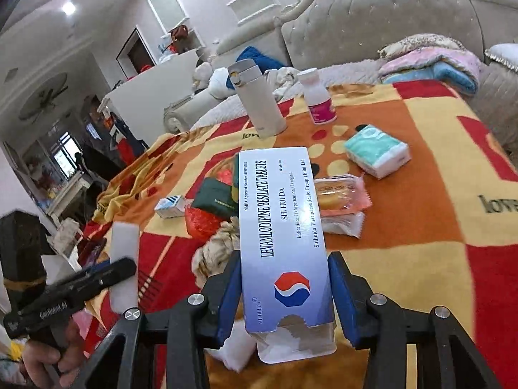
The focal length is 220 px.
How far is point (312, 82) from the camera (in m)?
0.356
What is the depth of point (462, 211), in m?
0.155
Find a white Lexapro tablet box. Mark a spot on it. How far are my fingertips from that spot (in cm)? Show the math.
Where the fingertips would meet: pixel (284, 262), depth ~ 12.9 cm
White Lexapro tablet box: pixel (287, 297), depth ~ 10.1 cm
Forward = object depth - fingertip depth = 10.1 - 12.9 = -2.8 cm
Right of the fingertips ~ 0.2 cm
Down from the fingertips ~ 1.0 cm
Straight-line distance = sqrt(forward**2 + right**2 + down**2) = sqrt((-2.8)**2 + 0.2**2 + 1.0**2) = 3.0 cm
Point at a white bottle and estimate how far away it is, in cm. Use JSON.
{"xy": [317, 98], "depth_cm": 37.0}
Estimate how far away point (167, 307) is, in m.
0.216
